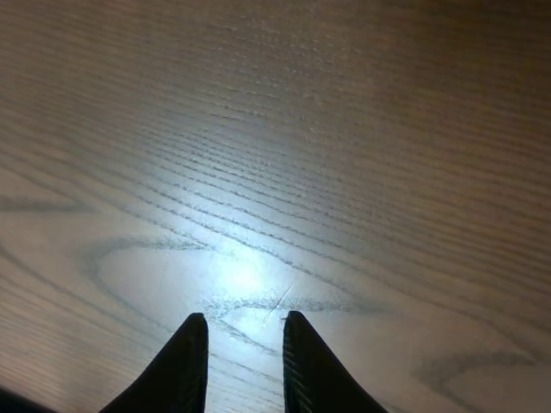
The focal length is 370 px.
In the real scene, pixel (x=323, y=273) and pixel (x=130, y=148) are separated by 137mm, point to point.
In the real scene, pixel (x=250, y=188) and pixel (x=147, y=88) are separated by 81mm, point to point.
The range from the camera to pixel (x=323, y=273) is 223mm.
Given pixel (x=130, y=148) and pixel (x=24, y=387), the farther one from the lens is pixel (x=24, y=387).
